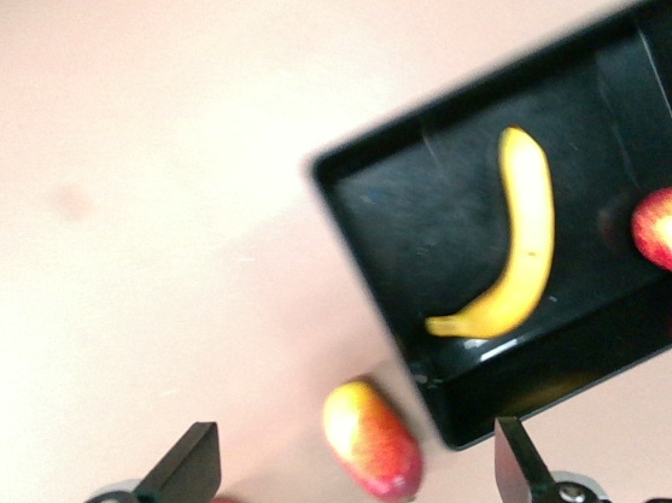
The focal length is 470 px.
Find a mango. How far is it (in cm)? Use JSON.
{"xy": [370, 438], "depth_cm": 39.7}
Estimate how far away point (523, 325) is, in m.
0.445
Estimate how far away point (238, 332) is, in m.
0.430
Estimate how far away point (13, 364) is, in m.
0.423
